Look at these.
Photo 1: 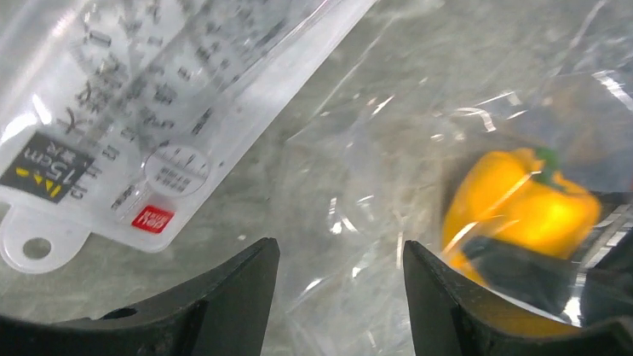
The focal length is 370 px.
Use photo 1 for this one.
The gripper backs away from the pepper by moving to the left.
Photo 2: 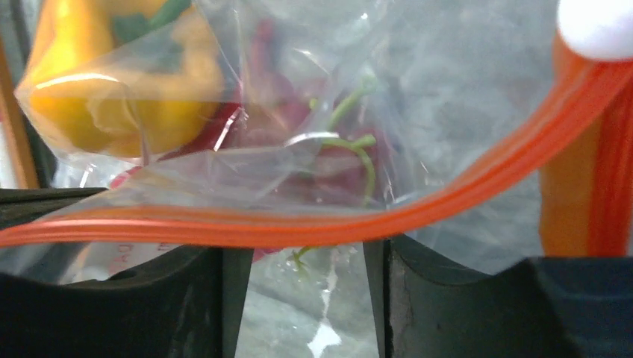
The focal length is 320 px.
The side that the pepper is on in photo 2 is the left.
